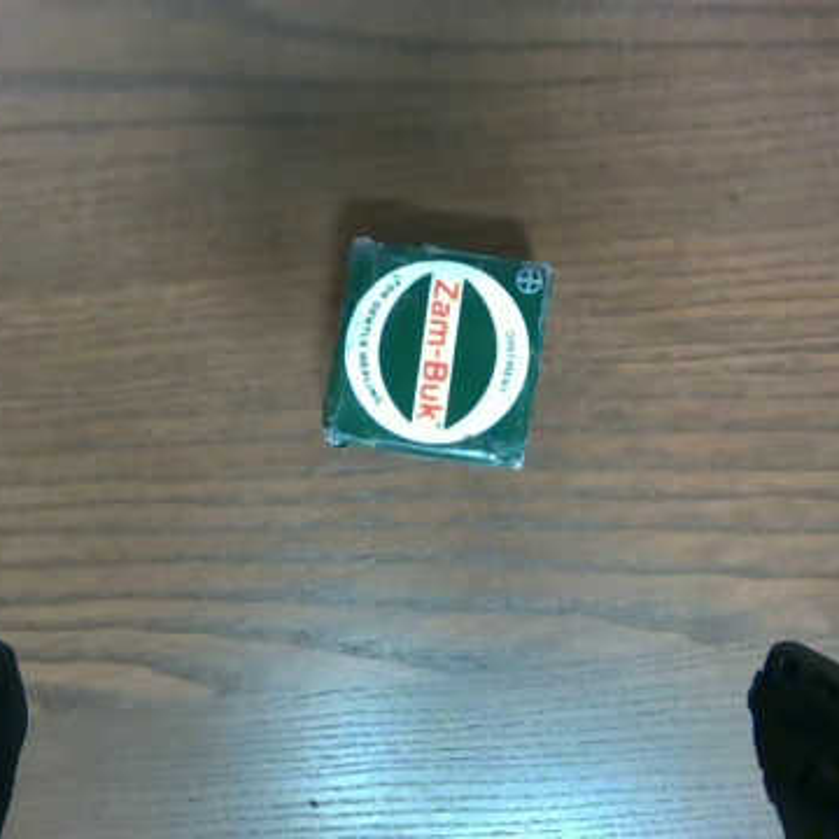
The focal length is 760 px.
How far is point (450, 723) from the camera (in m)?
0.25
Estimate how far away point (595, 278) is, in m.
0.25
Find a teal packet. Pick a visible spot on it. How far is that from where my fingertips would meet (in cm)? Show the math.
Where the fingertips would meet: at (372, 687), depth ≈ 9.5 cm
Teal packet: at (434, 374), depth ≈ 23.0 cm
Ahead = object depth − fingertip depth = 23.0 − 9.5 = 13.5 cm
Right of the fingertips ≈ 1.7 cm
Down from the fingertips ≈ -4.8 cm
Distance = √(ahead² + right² + down²) = √(13.5² + 1.7² + (-4.8)²) = 14.4 cm
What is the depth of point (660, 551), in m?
0.25
